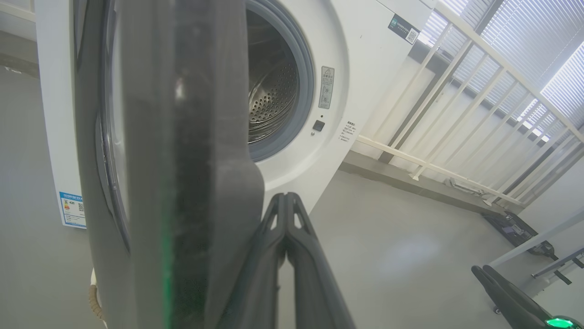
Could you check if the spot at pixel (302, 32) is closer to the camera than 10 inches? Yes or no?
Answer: no
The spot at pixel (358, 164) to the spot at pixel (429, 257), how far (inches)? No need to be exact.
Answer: 25 inches
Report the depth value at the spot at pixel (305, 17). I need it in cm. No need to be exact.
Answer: 36 centimetres
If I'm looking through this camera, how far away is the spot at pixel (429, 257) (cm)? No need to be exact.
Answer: 107 centimetres
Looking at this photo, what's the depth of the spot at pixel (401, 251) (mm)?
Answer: 1017 millimetres
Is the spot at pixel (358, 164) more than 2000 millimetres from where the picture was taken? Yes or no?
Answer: no
